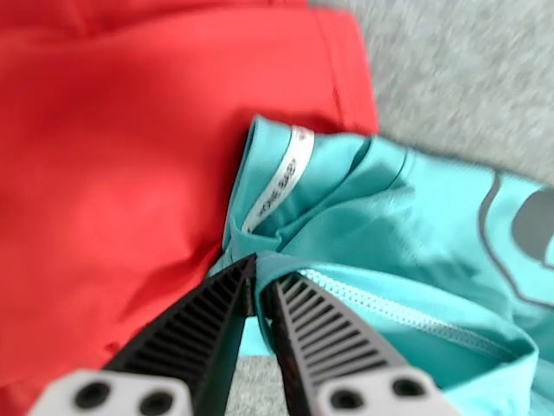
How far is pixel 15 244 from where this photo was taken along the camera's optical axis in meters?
0.17

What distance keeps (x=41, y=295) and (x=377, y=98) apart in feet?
0.58

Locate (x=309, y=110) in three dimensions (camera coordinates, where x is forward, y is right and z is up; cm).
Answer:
(17.7, 1.8, 4.2)

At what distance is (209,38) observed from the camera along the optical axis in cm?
16.8

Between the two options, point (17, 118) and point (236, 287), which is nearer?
point (236, 287)

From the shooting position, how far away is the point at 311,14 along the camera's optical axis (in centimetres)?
17.1

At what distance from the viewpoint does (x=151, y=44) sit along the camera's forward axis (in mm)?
166

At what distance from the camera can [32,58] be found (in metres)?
0.16

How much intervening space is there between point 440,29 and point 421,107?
0.04 metres

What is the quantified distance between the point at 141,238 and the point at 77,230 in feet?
0.09

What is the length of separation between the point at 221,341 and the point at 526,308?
0.17 meters

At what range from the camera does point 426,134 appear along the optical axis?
198 mm

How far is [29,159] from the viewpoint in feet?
0.54

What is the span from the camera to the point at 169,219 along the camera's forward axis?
173mm

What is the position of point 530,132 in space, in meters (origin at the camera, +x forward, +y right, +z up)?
(0.202, 0.133, 0.036)

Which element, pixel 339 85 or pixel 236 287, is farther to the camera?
pixel 339 85
